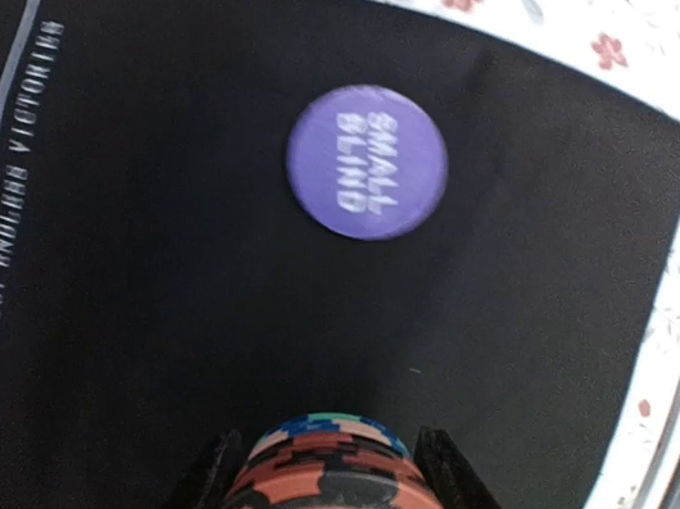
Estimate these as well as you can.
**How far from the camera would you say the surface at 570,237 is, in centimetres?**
12.9

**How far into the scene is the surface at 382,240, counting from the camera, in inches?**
5.1

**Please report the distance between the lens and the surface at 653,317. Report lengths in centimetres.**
13.0

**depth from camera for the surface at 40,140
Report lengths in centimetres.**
13.1

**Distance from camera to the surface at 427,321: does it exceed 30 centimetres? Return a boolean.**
false

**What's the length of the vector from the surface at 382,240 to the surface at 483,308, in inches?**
1.5

